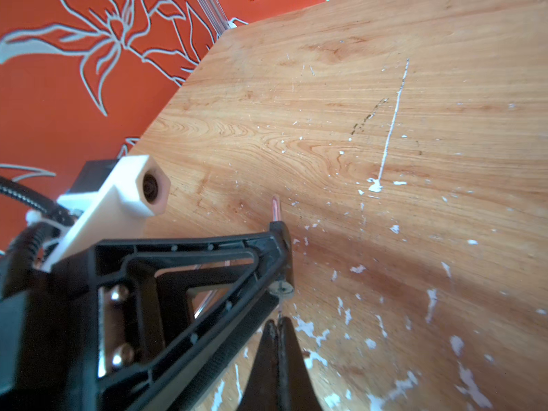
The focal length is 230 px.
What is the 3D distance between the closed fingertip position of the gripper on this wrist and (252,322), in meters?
0.018

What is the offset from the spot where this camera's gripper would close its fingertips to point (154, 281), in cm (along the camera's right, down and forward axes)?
(-5.5, -1.5, 1.2)

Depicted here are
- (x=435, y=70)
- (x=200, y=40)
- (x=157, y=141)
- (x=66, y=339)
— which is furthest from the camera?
(x=200, y=40)

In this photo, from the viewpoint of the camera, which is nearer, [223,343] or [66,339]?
[66,339]

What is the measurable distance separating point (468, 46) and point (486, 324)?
0.264m

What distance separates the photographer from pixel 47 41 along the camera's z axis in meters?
0.450

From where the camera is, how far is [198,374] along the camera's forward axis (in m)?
0.102

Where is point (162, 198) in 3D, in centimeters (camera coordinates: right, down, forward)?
(-7.9, -0.5, 16.4)

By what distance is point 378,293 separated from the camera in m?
0.178

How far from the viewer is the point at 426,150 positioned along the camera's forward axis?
0.211 meters

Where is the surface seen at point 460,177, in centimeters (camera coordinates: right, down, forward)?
(15.5, -2.2, 18.7)

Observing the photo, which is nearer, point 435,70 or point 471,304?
point 471,304

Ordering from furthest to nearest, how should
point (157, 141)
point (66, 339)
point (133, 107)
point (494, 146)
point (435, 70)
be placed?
point (133, 107)
point (157, 141)
point (435, 70)
point (494, 146)
point (66, 339)

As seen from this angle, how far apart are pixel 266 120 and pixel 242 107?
0.078 meters

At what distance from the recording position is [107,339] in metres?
0.081

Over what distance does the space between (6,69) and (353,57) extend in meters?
0.615

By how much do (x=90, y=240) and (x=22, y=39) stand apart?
0.568m

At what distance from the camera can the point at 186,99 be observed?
54.3 centimetres

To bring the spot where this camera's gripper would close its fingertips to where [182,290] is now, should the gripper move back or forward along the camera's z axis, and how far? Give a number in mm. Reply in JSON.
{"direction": "forward", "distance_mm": 27}

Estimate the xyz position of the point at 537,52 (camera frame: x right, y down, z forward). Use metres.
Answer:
(0.243, -0.132, 0.204)

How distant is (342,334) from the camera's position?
0.580 ft

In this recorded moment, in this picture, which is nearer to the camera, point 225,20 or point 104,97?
point 104,97

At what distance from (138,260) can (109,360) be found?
0.034 m

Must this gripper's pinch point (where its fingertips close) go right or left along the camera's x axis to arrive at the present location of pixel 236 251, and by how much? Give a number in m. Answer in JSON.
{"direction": "left", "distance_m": 0.018}

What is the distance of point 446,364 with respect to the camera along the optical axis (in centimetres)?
14.3

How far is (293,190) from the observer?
0.864 ft

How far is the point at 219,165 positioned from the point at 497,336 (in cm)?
33.5
